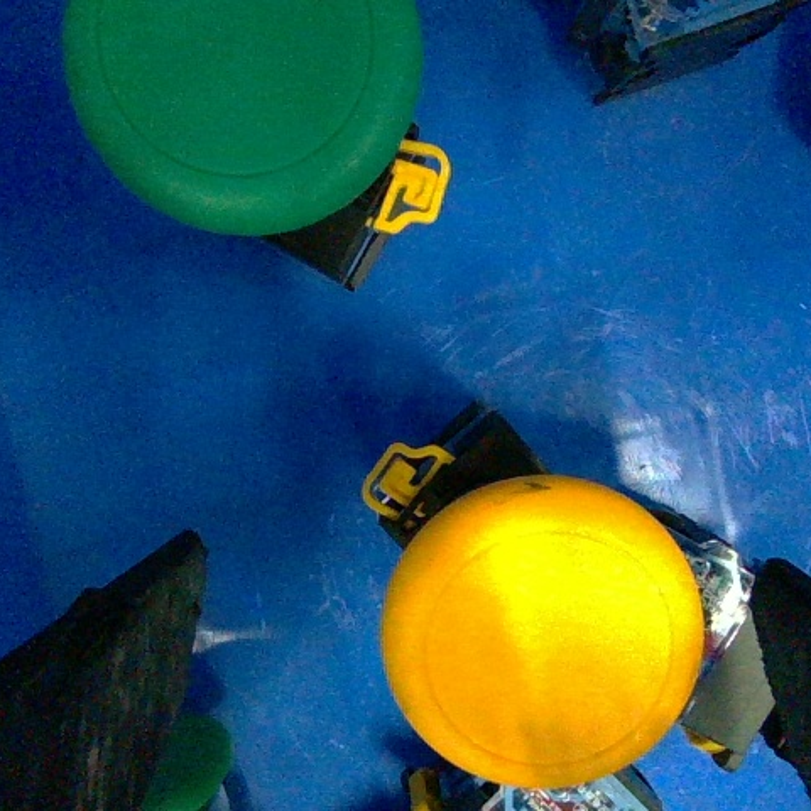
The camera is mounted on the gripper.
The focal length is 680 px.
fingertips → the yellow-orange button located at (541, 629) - 2.5 cm
